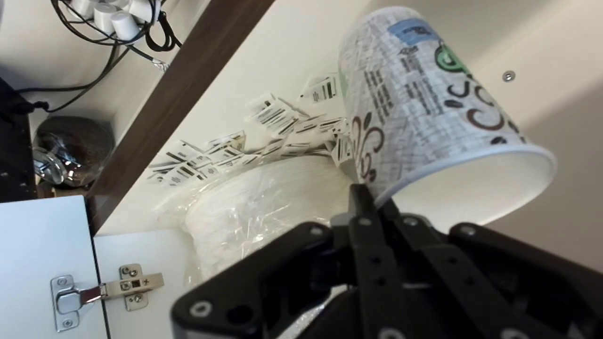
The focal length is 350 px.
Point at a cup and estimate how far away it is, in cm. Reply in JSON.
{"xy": [446, 158], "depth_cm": 13.2}
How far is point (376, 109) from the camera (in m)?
0.16
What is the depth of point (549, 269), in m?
0.10
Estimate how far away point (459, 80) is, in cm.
15.5
